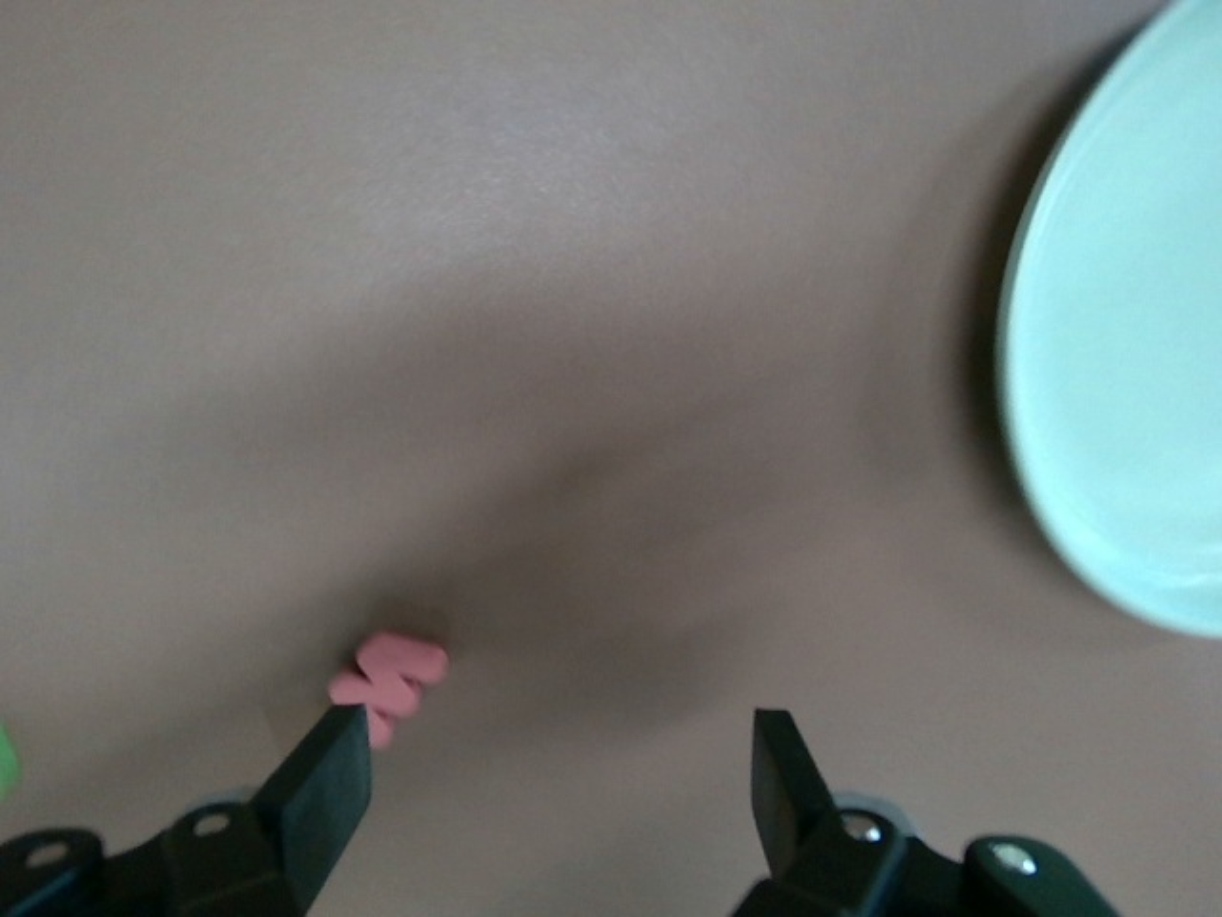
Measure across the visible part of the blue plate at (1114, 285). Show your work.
True span ≈ 14.5 cm
Edges: (1110, 71), (1110, 598)
Apparent span = 598 - 71 = 527 px
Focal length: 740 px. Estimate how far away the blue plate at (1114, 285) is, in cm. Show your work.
Distance = focal length · true span / apparent span = 740 · 14.5 / 527 = 20.4 cm
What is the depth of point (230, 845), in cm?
10.4
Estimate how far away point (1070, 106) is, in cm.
21.1
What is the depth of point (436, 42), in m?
0.19
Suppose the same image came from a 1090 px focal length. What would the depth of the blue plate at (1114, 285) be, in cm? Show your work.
Distance = focal length · true span / apparent span = 1090 · 14.5 / 527 = 30.0 cm
